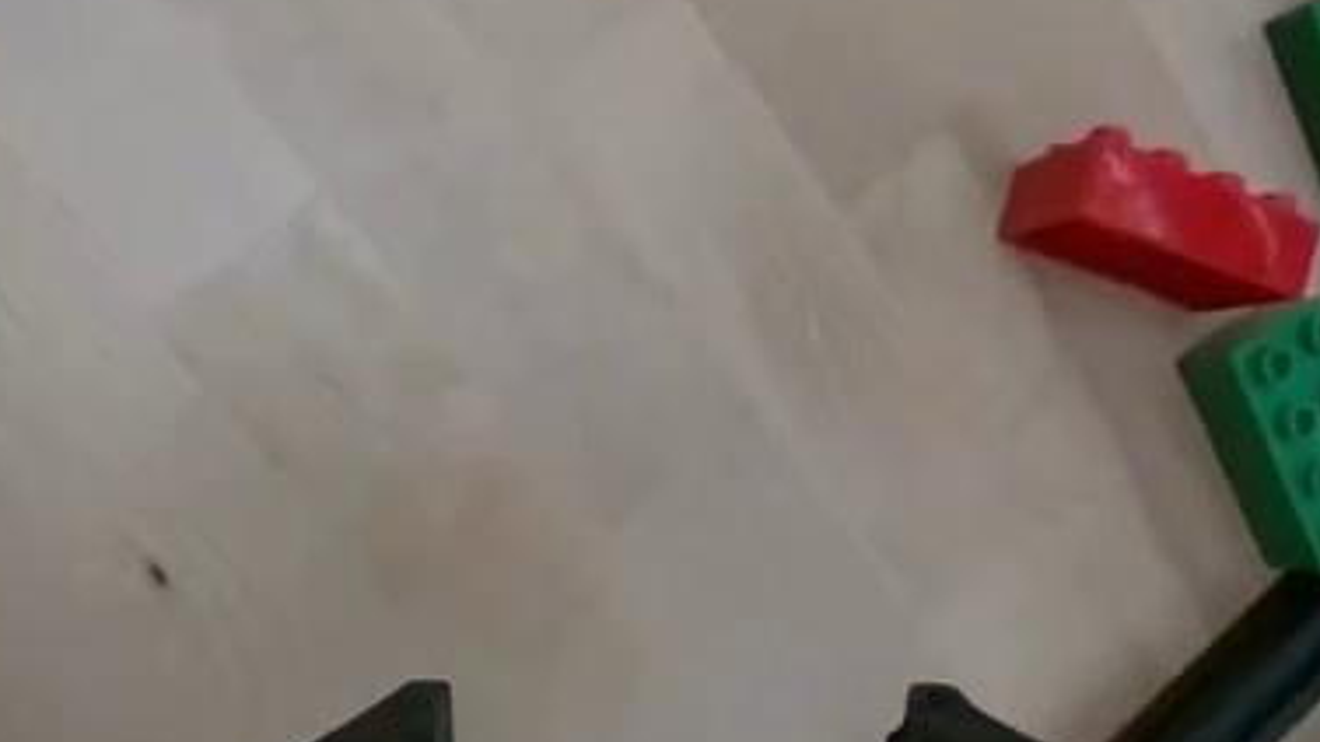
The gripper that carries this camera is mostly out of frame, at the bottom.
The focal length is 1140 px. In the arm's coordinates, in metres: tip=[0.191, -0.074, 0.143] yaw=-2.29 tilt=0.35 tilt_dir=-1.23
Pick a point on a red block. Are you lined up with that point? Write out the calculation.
Red block: at (1132, 218)
Spot straight below the gripper: (494, 573)
Gap right in the image ~ 0.141 m
Gap up in the image ~ 0.081 m
Image right, in the arm's axes = (cos(yaw), sin(yaw)) = (cos(-2.29), sin(-2.29)) = (-0.659, -0.752)
Image up, in the arm's axes = (-sin(yaw), cos(yaw)) = (0.752, -0.659)
Move = gap right * image right + gap up * image up = 0.141 * (-0.659, -0.752) + 0.081 * (0.752, -0.659) = (-0.032, -0.159) m
New position = tip + move = (0.191, -0.074) + (-0.032, -0.159) = (0.159, -0.233) m
Distance to move = sqrt((-0.032)**2 + (-0.159)**2) = 0.162 m
Lined up (within 0.02 m)? 0.162 >= 0.02, so no
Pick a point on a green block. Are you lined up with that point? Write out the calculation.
Green block: at (1279, 393)
Spot straight below the gripper: (494, 573)
Gap right in the image ~ 0.195 m
Gap up in the image ~ 0.044 m
Image right, in the arm's axes = (cos(yaw), sin(yaw)) = (cos(-2.29), sin(-2.29)) = (-0.659, -0.752)
Image up, in the arm's axes = (-sin(yaw), cos(yaw)) = (0.752, -0.659)
Move = gap right * image right + gap up * image up = 0.195 * (-0.659, -0.752) + 0.044 * (0.752, -0.659) = (-0.095, -0.176) m
New position = tip + move = (0.191, -0.074) + (-0.095, -0.176) = (0.096, -0.250) m
Distance to move = sqrt((-0.095)**2 + (-0.176)**2) = 0.200 m
Lined up (within 0.02 m)? 0.200 >= 0.02, so no
